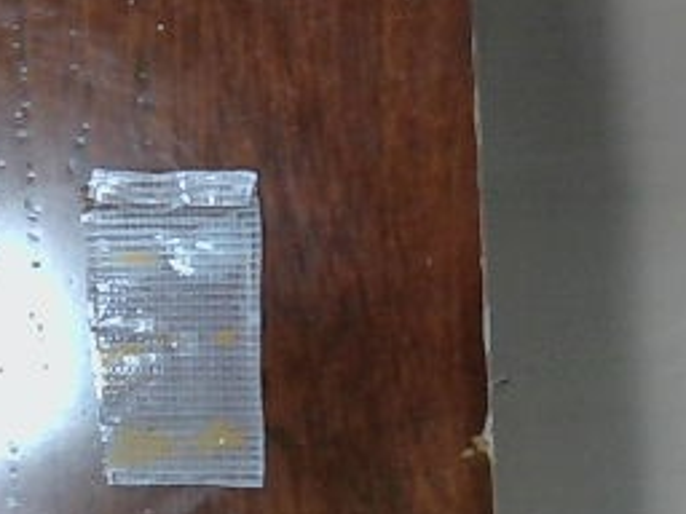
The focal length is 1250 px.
What distance separates the spot at (673, 373) from the spot at (191, 309) in m? Reply in plain English.
=> My estimate is 0.254 m.
What distance is the spot at (191, 309) from the camera at in m? Reply in plain English.
=> Approximately 0.228 m.
What depth would a depth sensor at the camera report for the spot at (183, 6) in m? Reply in plain English.
=> Close to 0.222 m.
I want to know how far the spot at (81, 9) is from the spot at (186, 54). (in m) Reply in plain English.
=> My estimate is 0.020 m.
Judge whether the spot at (472, 36) lies more than 0.11 m away from the camera. Write 1 for yes and 0 for no.
=> 1
For this image, determine the depth of the spot at (186, 54). (in m) Reply in plain English.
=> I'd estimate 0.223 m.
